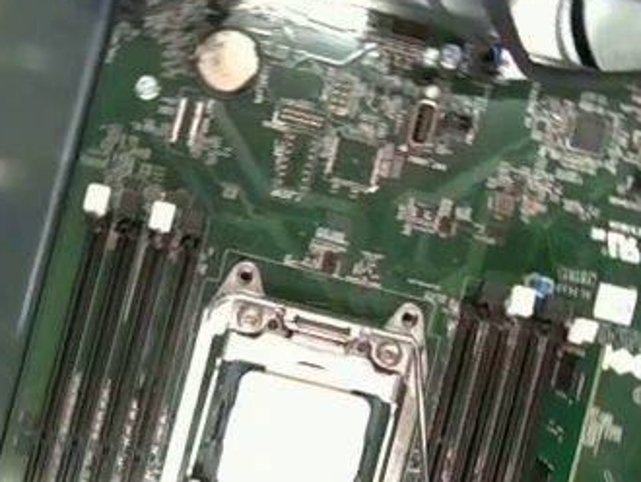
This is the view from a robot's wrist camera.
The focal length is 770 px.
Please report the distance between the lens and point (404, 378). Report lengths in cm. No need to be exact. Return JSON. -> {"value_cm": 25}
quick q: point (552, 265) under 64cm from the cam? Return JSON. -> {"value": true}
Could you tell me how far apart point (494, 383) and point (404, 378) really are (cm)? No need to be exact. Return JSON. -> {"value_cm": 3}
